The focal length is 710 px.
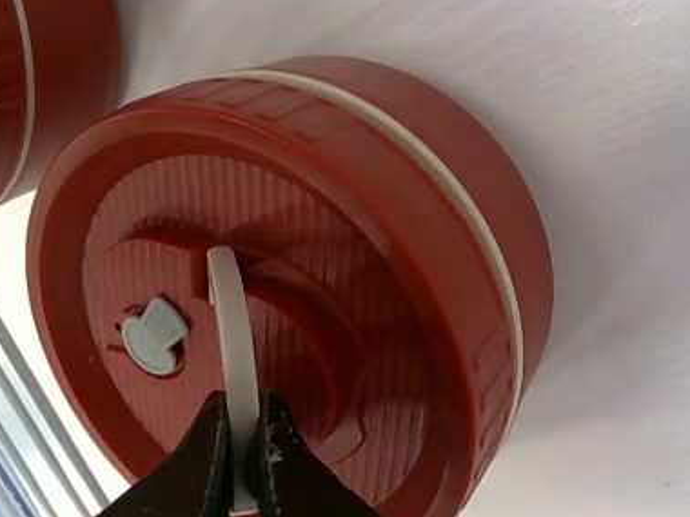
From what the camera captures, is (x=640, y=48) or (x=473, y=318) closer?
(x=473, y=318)

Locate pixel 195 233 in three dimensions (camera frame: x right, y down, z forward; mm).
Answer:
(-30, -5, 143)

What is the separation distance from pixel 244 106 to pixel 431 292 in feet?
0.153

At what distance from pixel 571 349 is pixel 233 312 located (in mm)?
96

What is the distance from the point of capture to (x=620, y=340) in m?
0.177

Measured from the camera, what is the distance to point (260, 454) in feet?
0.354

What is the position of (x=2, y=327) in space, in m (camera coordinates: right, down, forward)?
(-0.155, 0.031, 0.305)

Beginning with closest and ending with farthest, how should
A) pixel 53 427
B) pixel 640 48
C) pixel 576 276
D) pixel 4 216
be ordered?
pixel 640 48, pixel 576 276, pixel 4 216, pixel 53 427

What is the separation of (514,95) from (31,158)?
0.130 meters

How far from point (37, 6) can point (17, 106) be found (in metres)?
0.026

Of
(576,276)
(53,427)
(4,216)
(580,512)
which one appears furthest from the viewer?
(53,427)

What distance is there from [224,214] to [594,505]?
13.3 centimetres

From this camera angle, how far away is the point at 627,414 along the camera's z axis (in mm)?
183

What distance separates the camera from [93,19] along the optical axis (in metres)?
0.197

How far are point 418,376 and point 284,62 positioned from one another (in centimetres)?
8.4

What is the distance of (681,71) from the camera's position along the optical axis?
0.498ft

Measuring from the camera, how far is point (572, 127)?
6.49 inches

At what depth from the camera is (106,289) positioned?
16.1cm

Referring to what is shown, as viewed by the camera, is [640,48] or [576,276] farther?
[576,276]

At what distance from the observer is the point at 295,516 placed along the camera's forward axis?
0.269 feet

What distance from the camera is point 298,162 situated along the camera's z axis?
0.122 metres

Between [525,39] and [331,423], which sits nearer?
[331,423]

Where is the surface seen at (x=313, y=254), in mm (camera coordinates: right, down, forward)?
(-6, -1, 130)
